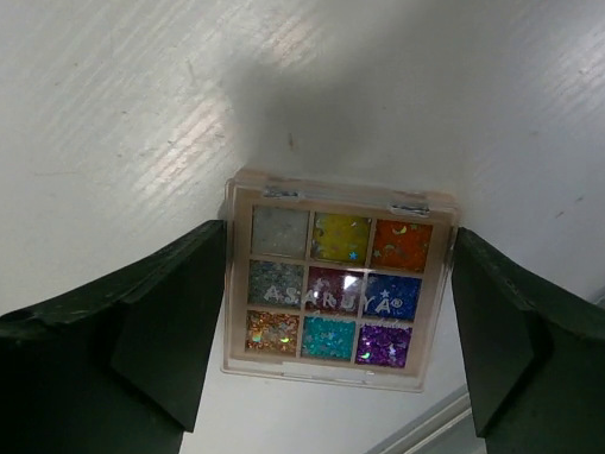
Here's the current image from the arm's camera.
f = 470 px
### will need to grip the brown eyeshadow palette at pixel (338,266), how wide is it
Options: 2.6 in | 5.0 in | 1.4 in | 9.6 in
2.6 in

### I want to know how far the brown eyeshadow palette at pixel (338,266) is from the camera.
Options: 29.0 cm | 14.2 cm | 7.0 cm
14.2 cm

